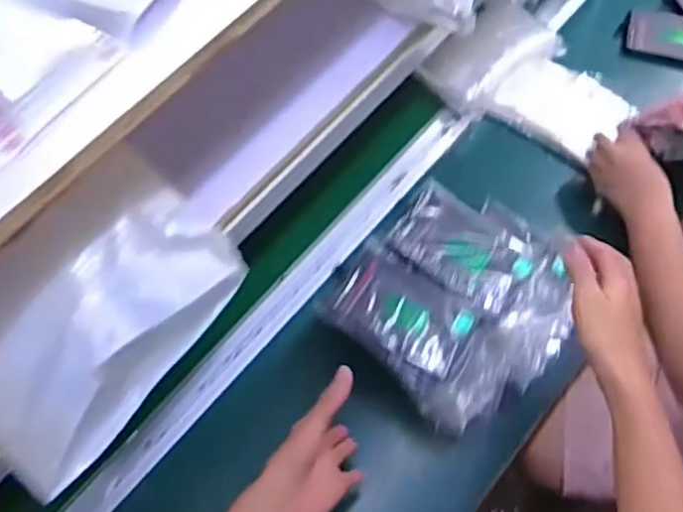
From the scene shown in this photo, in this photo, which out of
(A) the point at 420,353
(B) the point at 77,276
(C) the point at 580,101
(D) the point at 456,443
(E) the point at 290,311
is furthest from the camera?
(C) the point at 580,101

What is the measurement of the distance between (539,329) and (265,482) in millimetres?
339

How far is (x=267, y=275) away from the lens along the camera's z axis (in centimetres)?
85.9

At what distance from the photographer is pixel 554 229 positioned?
85.1 cm

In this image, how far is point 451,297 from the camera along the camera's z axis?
2.249 ft

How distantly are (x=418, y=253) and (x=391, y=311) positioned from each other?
0.065 m

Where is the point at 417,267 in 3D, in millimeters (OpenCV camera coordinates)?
(77, 12, 705)

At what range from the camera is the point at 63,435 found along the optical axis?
0.491 m

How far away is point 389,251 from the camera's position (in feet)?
2.387

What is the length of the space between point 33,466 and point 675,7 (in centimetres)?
102.1

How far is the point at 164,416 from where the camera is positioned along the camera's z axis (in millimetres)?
797

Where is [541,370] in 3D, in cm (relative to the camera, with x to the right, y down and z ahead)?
(22.1, 12.7, 77.2)

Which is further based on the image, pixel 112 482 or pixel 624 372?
pixel 112 482

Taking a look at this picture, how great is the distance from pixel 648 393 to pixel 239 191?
38.0cm

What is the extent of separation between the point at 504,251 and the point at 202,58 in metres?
0.410

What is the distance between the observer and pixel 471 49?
100.3cm

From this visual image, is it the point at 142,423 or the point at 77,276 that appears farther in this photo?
the point at 142,423

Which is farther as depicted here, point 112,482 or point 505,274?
point 112,482

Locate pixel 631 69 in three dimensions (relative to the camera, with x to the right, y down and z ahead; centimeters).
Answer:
(40.8, -26.1, 98.0)

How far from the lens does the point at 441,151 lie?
919mm

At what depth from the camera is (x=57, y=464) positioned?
1.646ft

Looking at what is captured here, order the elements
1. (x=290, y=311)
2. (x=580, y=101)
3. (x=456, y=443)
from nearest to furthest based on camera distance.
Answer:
1. (x=456, y=443)
2. (x=290, y=311)
3. (x=580, y=101)

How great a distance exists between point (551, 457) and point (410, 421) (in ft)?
0.809
